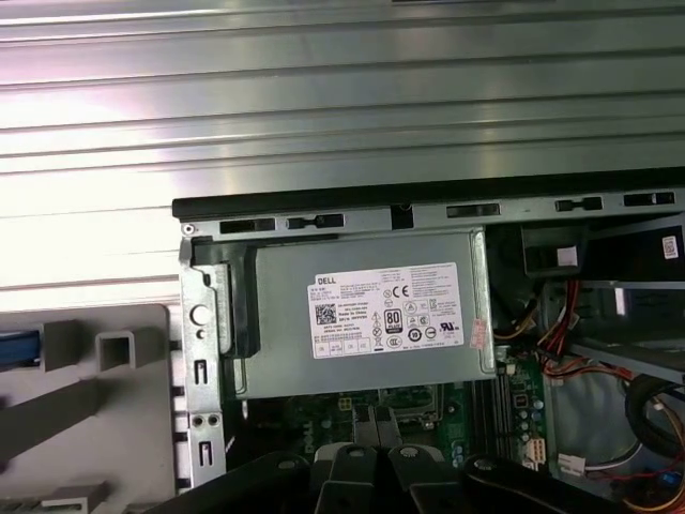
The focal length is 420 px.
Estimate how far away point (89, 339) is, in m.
0.363
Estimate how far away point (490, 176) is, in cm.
38.4
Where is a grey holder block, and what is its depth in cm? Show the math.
Pixel: (136, 348)
Edge pixels: (96, 352), (163, 346)
Size in the image = √((163 - 96)² + (352 - 346)²) = 67 px
Actual size ≈ 5.2 cm
Distance = focal length · actual size / size in the image = 420 · 5.2 / 67 = 32.6 cm
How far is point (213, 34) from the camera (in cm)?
38.3
